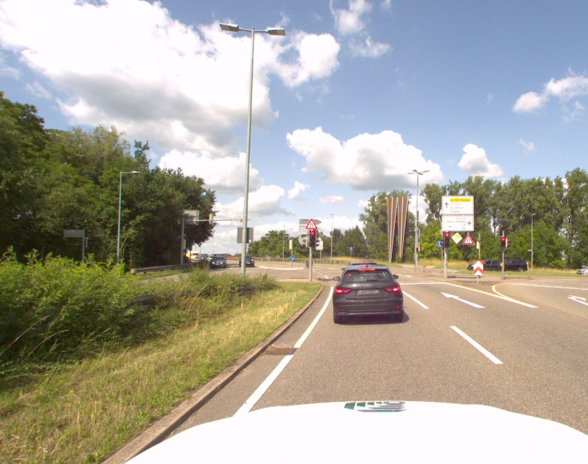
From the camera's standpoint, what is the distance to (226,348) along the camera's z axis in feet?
20.2

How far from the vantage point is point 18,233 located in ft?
94.8

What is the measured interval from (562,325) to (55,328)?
914cm

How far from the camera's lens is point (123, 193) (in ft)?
120

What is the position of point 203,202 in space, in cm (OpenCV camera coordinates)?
(-1120, -369, 5267)

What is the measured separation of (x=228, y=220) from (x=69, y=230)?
1881cm

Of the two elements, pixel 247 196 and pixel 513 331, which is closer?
pixel 513 331

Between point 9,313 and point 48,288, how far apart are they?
0.44 meters

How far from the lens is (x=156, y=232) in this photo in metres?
39.5

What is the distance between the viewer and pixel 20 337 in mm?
5050

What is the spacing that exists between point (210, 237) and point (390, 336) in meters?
60.2

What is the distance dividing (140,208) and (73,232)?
11.2 meters

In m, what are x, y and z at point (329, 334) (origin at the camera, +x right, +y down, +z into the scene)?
(0.77, 2.10, 7.62)

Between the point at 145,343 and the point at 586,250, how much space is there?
89407 mm

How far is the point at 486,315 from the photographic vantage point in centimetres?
897

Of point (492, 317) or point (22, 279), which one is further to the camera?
point (492, 317)

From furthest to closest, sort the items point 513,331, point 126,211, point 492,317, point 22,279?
point 126,211, point 492,317, point 513,331, point 22,279

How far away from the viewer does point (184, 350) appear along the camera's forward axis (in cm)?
591

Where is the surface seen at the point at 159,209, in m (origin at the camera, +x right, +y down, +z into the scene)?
(-11.83, -1.92, 38.01)

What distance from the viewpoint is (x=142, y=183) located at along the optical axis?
36509mm

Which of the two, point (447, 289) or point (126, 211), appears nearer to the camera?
point (447, 289)

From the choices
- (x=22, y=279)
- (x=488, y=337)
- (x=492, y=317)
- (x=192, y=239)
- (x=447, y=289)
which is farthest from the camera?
(x=192, y=239)

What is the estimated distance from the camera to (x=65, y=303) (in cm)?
574
